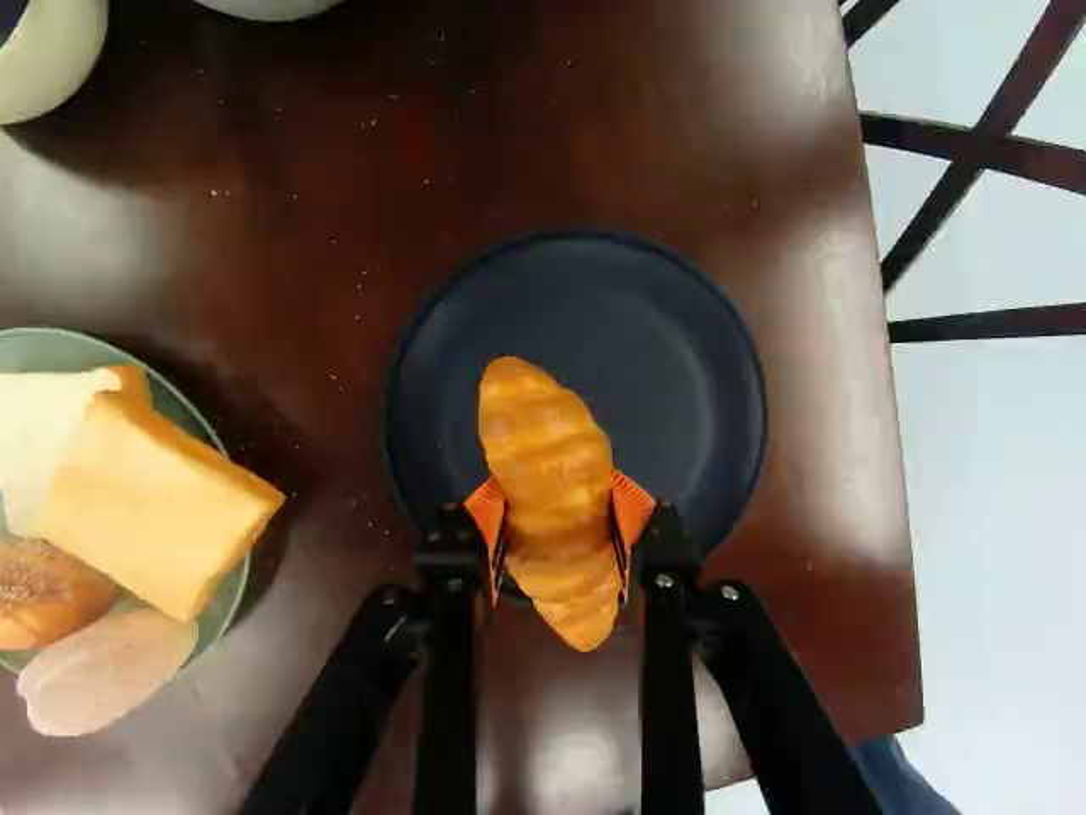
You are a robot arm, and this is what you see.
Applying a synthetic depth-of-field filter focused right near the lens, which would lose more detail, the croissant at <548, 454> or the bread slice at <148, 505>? the bread slice
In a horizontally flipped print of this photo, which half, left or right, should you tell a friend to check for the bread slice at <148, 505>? right
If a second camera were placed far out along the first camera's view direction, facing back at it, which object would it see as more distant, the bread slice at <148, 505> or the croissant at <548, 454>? the croissant
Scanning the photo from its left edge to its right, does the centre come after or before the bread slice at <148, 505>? after
